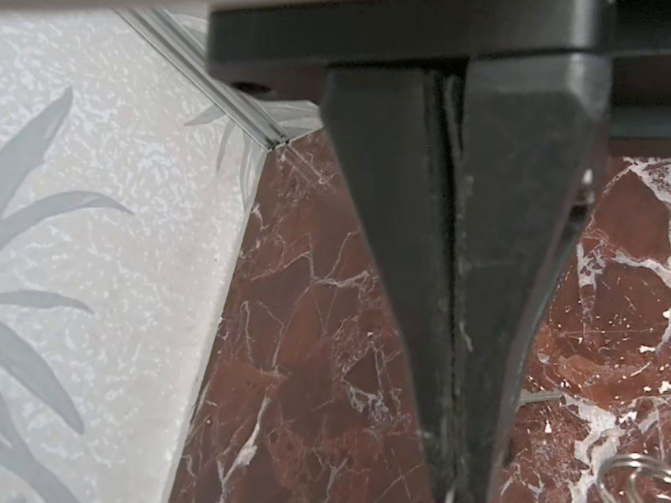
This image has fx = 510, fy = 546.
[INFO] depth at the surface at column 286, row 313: 617 mm
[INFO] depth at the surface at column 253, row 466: 535 mm
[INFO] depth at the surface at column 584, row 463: 328 mm
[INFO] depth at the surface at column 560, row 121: 68 mm
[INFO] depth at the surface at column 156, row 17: 755 mm
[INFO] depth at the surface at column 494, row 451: 90 mm
